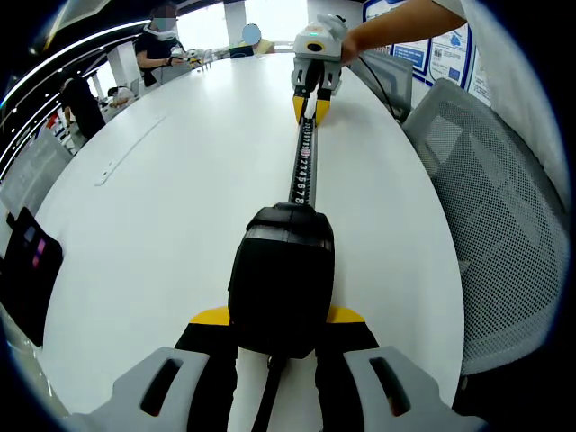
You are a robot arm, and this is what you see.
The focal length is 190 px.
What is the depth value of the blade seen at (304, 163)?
227 mm
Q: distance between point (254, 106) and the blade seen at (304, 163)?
261 mm
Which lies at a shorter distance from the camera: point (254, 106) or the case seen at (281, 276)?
the case seen at (281, 276)
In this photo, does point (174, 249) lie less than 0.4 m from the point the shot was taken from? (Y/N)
Y
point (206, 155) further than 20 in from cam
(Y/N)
N
